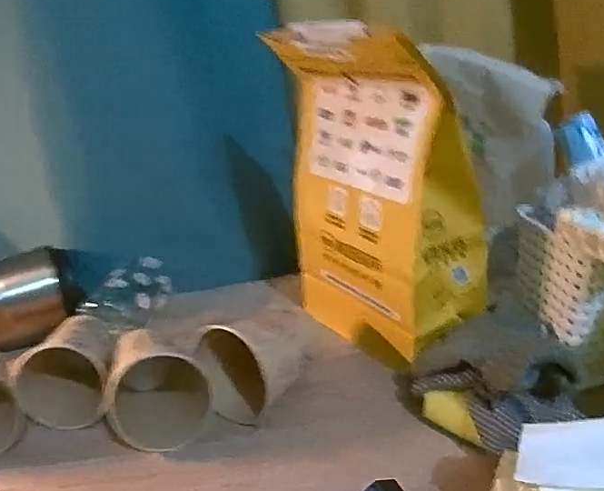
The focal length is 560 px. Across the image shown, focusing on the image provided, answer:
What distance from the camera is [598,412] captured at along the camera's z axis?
1.234ft

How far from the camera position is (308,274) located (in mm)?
514

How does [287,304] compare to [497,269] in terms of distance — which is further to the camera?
[287,304]

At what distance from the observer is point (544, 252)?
40.4cm

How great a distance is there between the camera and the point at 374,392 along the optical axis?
1.377 ft

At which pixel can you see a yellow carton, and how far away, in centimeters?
(377, 196), 40.8 centimeters

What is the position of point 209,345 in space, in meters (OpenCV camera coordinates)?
(-0.064, 0.070, 0.385)

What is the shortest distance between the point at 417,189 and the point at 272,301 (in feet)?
0.784

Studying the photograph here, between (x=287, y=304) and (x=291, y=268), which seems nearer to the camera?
(x=287, y=304)

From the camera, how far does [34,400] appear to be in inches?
14.97

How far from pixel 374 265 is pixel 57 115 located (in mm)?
327

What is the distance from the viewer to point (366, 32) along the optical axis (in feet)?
1.124

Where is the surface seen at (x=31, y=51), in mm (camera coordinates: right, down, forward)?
(-243, -193, 468)

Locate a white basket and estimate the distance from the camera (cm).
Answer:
[587, 275], 36.0 cm

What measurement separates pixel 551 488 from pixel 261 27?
18.69 inches

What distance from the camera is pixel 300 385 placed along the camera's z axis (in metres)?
0.433

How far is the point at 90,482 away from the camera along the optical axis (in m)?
0.330

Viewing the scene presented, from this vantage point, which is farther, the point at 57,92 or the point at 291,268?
the point at 291,268

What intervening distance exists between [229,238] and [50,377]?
0.827 feet
